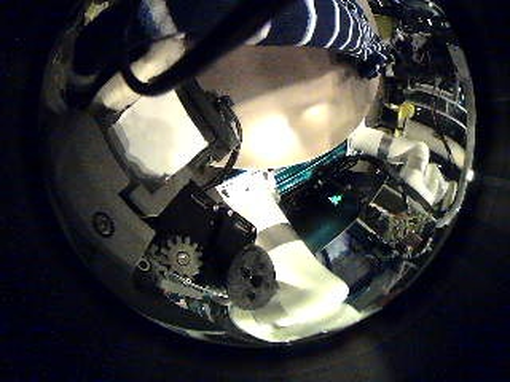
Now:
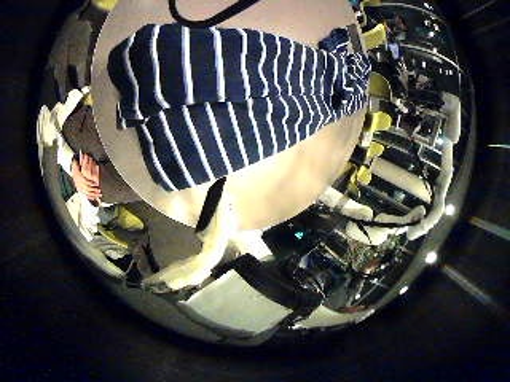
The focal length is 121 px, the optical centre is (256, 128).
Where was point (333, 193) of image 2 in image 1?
[371, 132]
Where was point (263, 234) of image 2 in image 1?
[282, 199]
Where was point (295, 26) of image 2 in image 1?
out of view
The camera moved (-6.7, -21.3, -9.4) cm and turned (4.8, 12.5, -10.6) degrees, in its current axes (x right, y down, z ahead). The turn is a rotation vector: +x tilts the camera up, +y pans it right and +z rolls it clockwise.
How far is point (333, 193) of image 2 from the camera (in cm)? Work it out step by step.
Match in image 1: (371, 132)
Lens distortion: too large to triangulate
Depth: about 49.4 cm
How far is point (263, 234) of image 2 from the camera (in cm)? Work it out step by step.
Match in image 1: (282, 199)
Lens distortion: too large to triangulate
Depth: about 42.1 cm
